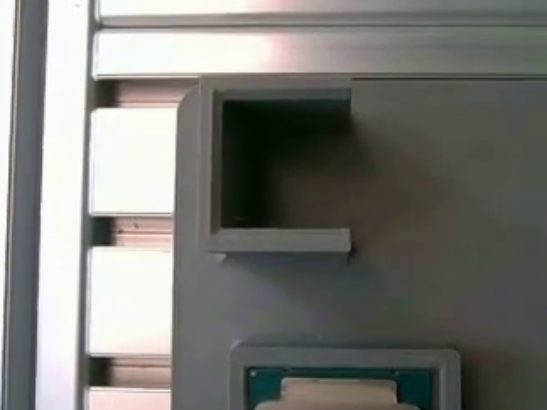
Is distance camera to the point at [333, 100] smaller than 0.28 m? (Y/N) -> Y
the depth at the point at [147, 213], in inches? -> About 7.6 in from the camera.
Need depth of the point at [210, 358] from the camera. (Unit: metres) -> Estimated at 0.180 m.
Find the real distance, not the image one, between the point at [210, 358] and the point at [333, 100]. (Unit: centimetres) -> Looks like 7.7 cm.
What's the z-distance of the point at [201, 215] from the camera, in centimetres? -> That's 14.4 cm.
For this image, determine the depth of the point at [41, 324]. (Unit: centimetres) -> 19.3 cm or so.
